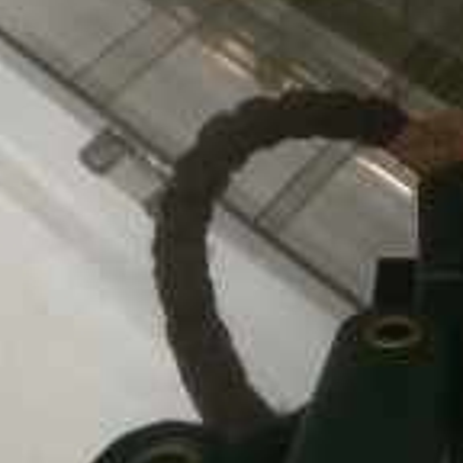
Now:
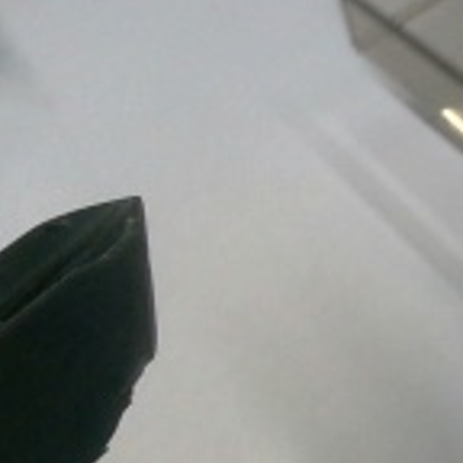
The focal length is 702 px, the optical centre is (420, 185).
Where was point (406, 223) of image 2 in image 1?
[18, 184]
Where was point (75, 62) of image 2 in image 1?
out of view
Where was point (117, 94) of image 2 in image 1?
out of view
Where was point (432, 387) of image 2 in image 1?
[44, 346]
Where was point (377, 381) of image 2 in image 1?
out of view
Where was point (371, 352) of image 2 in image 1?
out of view
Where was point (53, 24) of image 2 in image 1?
out of view
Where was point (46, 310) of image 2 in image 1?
on the gripper
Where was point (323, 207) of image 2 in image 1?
out of view
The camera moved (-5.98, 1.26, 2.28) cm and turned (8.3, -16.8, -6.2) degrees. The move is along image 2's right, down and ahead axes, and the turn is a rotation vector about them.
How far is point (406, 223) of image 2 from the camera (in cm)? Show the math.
In image 1: (18, 184)
Lens distortion: small
Corrected for the turn = (18, 184) rotated by (-8.3, 16.8, 6.2) degrees = (253, 253)
Parallax in x = 253 - 406 = -153 px
Pixels from centre = 253 - 420 = -167 px
Depth = (focal length × move right - pixels from centre × move ahead) / parallax = (702 × (-5.98) - (-167) × 2.28) / (-153) = (-4197.96 - (-380.76)) / (-153) = -3817.2 / (-153) = 24.9 cm
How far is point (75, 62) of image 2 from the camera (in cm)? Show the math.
In image 1: out of view, so can't triangulate
Depth ≈ 31.9 cm
